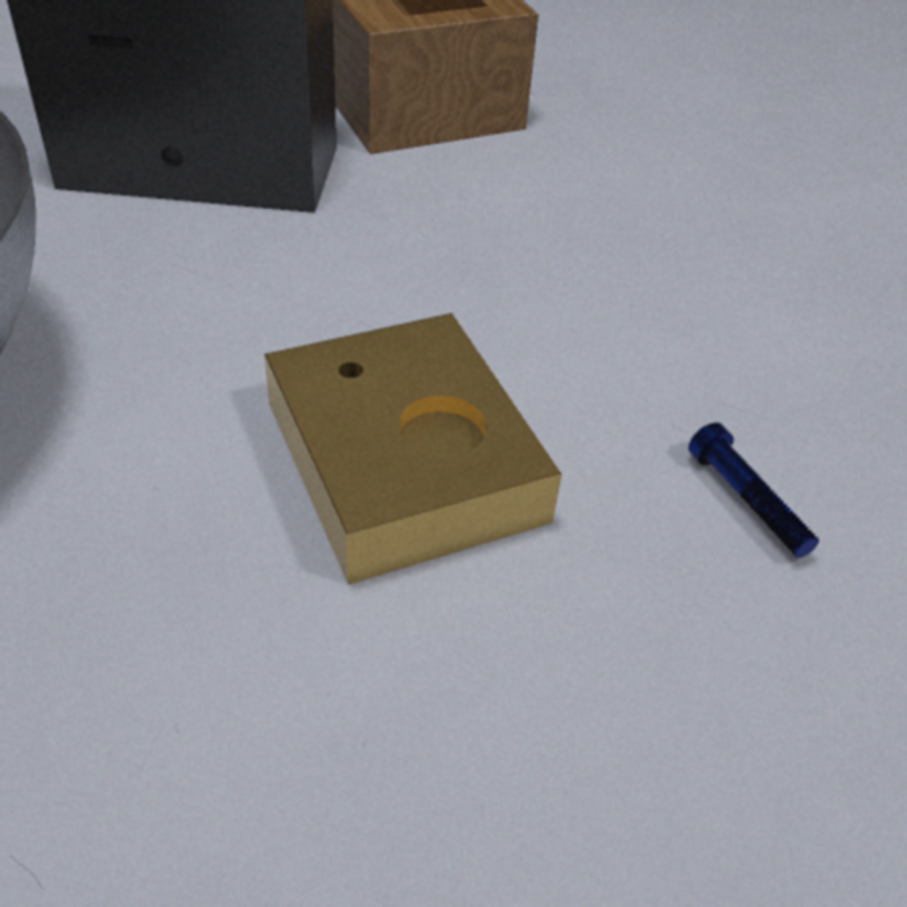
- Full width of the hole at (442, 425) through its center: 0.023 metres
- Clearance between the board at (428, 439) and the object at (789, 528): 0.047 metres
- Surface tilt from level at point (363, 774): 0 degrees
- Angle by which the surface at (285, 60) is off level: 90 degrees
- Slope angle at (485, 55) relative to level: 90 degrees
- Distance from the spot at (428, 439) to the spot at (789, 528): 0.098 metres
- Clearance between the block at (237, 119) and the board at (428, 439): 0.095 metres
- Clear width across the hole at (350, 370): 0.007 metres
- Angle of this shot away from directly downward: 45 degrees
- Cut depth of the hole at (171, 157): 0.003 metres
